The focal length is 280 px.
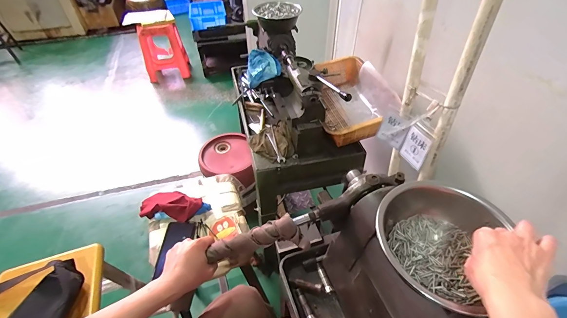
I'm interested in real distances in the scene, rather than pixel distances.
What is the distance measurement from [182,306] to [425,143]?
555 millimetres

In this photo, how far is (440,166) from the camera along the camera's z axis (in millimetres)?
881

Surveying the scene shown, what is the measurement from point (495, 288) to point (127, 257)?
160.0 cm

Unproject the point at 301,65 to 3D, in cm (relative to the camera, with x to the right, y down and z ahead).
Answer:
(5.8, -29.5, 89.6)

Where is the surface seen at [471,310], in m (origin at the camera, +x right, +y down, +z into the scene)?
(0.201, 0.162, 0.303)

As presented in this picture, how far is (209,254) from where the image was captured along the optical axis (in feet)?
1.57

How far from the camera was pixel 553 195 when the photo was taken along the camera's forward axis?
63.2 centimetres

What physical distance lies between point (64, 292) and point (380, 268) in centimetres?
62.2

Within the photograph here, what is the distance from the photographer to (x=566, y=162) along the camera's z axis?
23.67 inches

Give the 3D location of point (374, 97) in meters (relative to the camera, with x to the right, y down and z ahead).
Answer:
(0.343, -0.232, 1.063)

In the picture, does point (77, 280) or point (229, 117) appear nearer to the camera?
point (77, 280)

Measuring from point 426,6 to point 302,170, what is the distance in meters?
0.55

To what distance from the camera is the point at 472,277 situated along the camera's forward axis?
0.977ft

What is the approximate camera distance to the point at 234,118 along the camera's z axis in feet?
7.35

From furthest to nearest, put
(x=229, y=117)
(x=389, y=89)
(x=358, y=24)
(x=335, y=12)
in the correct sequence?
1. (x=229, y=117)
2. (x=335, y=12)
3. (x=358, y=24)
4. (x=389, y=89)

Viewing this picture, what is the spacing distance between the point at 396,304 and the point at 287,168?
0.52m

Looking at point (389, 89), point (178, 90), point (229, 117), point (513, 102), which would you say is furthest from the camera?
point (178, 90)

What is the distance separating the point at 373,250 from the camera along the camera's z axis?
1.546 ft

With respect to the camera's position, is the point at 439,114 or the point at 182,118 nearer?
the point at 439,114

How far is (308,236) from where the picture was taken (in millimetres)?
715

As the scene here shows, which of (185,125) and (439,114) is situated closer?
(439,114)

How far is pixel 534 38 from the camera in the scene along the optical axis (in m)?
0.62

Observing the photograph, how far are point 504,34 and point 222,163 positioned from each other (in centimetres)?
117.8
